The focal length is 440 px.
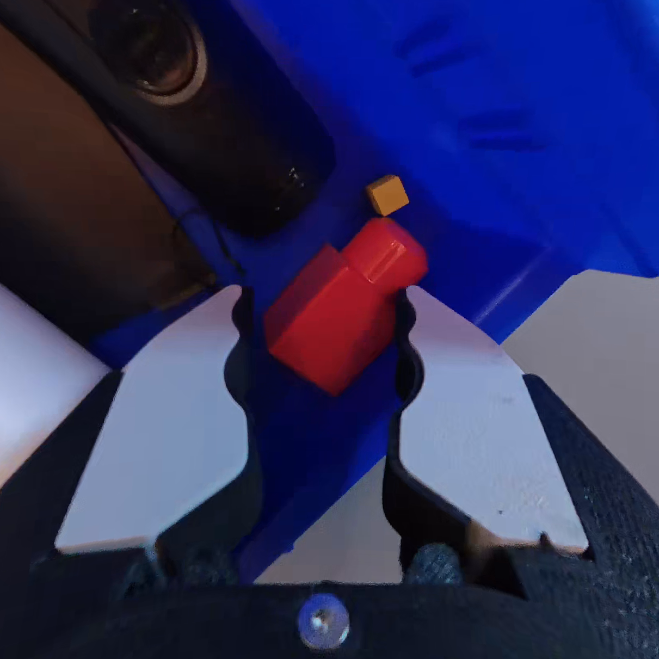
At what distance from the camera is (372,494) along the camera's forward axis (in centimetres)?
22.4

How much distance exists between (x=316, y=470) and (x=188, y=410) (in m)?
0.077

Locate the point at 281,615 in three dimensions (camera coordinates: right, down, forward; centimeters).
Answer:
(-0.6, 3.3, 5.1)

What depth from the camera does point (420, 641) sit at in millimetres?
49

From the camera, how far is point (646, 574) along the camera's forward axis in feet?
0.195

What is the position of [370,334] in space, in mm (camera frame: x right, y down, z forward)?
(14, 2, 144)

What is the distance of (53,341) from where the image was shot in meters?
0.119

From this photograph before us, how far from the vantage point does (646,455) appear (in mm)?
252

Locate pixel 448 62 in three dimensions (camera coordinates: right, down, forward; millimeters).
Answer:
(24, -54, 88)

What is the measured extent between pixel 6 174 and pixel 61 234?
2.2 cm

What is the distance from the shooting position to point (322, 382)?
148mm

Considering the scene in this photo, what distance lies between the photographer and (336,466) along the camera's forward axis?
14.6 centimetres

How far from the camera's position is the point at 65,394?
0.372 feet

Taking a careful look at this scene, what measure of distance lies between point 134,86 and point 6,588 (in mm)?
105

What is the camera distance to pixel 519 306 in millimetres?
134
